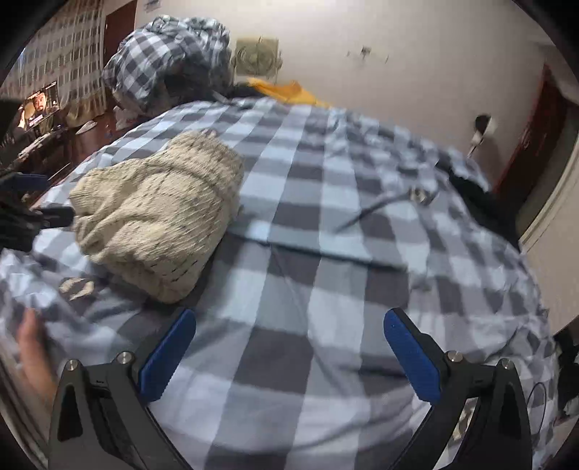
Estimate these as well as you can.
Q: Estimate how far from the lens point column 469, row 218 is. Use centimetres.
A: 49.0 centimetres.
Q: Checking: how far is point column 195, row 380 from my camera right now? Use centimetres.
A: 18.9 centimetres.
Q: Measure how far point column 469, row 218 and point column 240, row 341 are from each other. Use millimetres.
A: 658 millimetres.
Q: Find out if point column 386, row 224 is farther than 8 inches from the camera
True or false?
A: True.
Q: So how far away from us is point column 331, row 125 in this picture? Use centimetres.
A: 70.4 centimetres.
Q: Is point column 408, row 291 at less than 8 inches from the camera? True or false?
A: False.
